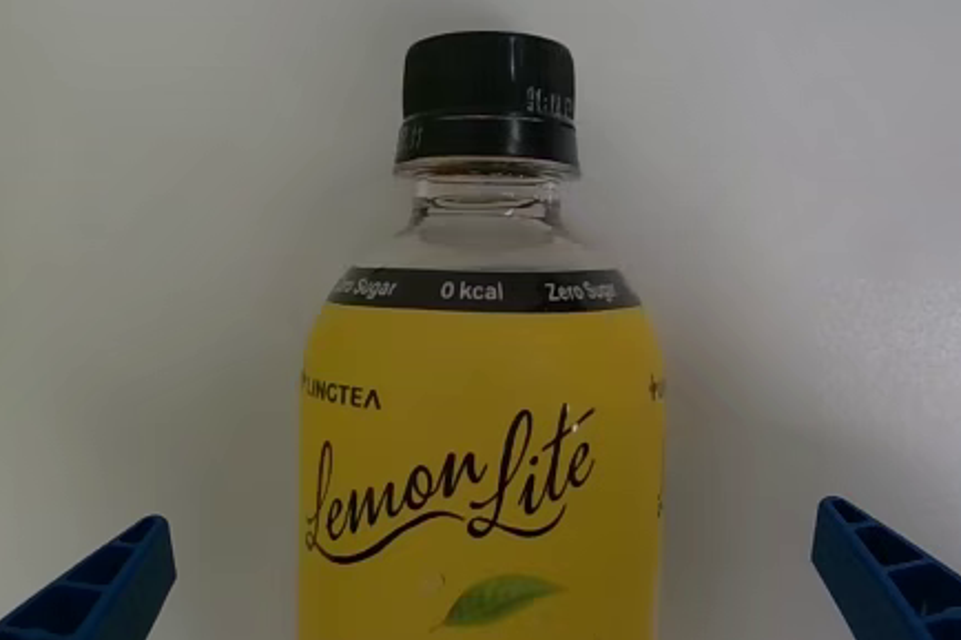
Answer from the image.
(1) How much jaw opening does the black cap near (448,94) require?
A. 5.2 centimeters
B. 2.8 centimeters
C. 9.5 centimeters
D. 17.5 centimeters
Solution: B
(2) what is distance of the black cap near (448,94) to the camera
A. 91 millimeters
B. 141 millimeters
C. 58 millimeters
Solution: B
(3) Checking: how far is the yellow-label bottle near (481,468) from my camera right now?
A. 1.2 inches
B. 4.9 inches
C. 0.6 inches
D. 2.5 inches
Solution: B
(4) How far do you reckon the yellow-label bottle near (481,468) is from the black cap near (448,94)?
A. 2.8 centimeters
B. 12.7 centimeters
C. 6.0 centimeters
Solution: C
